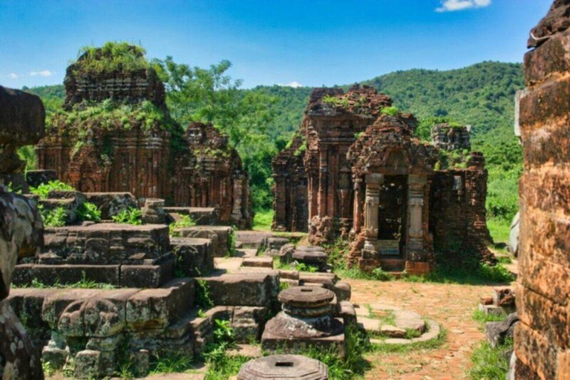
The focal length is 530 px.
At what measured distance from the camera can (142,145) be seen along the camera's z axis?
60.4 feet

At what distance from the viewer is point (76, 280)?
6.20 m

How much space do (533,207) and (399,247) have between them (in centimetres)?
1205

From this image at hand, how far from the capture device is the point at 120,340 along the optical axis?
557cm

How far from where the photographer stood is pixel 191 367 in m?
5.63

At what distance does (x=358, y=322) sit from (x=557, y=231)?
5836 mm

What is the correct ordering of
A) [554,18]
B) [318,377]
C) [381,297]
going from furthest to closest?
[381,297] → [318,377] → [554,18]

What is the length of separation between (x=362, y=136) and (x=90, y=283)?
9.20m

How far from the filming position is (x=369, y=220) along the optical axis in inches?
527

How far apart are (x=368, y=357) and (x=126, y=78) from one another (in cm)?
1547

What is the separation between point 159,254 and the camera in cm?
638

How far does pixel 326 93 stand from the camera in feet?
57.7

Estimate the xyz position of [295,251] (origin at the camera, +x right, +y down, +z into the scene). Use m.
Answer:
(0.21, 1.27, 10.84)

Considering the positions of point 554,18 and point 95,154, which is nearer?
point 554,18

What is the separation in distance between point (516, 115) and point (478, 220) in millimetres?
12054

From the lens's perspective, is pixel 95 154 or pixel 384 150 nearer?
pixel 384 150

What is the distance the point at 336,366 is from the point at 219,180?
13.7m

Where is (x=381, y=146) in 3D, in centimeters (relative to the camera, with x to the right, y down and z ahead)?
(240, -108, 1305)

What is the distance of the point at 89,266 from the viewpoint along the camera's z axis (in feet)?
20.4

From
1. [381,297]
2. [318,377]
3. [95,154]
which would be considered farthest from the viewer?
[95,154]

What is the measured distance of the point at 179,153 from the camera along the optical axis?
63.8ft

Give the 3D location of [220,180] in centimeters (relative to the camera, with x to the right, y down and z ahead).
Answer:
(-232, -34, 1908)

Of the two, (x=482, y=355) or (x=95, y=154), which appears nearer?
(x=482, y=355)
